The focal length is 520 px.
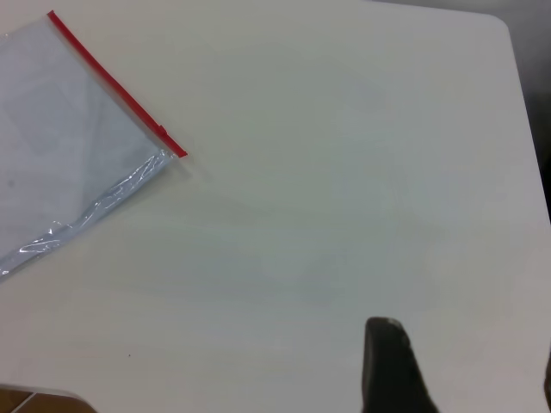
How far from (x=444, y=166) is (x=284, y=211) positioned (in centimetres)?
19.0

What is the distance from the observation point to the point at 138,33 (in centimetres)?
66.4

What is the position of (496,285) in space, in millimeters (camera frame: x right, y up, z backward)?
(220, -73, -516)

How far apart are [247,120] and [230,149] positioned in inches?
1.80

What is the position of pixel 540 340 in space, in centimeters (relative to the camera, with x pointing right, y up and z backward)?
(24.9, -12.0, -48.9)

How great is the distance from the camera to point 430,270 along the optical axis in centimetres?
52.1

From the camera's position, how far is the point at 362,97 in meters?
0.630

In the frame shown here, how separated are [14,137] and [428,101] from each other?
1.562ft

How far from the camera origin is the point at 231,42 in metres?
0.663

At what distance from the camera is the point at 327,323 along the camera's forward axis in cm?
49.1

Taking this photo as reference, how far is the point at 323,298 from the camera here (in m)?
0.503

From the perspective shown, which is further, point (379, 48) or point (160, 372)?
point (379, 48)

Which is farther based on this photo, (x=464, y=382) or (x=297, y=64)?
(x=297, y=64)

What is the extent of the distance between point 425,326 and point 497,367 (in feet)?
0.227

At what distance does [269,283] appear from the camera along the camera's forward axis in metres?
0.507

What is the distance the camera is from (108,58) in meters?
0.640

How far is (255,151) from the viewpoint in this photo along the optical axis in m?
0.581

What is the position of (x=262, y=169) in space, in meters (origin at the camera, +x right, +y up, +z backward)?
(-0.009, 0.046, -0.570)

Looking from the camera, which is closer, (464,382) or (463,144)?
(464,382)

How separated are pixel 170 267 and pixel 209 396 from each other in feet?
0.419

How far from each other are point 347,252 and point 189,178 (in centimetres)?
18.4
